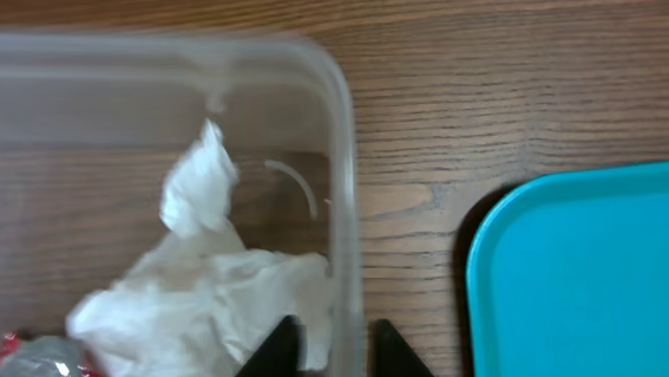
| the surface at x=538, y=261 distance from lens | 18.7 centimeters |
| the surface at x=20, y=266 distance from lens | 21.7 centimeters |
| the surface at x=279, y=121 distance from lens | 19.1 centimeters |
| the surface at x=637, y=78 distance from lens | 19.2 centimeters |
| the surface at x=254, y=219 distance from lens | 20.6 centimeters |
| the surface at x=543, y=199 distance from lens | 18.4 centimeters |
